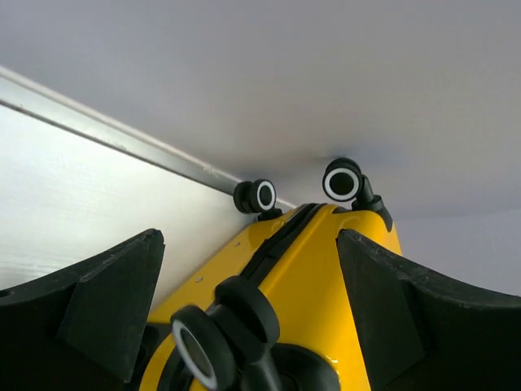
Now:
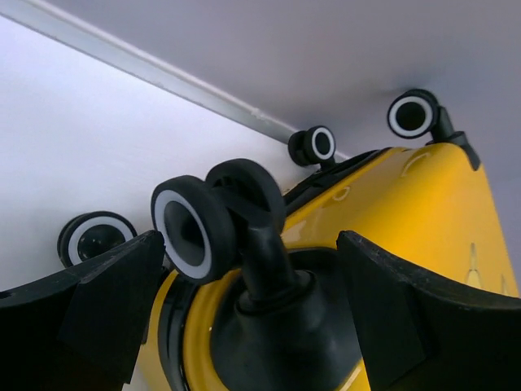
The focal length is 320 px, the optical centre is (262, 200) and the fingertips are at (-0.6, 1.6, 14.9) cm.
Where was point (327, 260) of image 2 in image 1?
[299, 358]
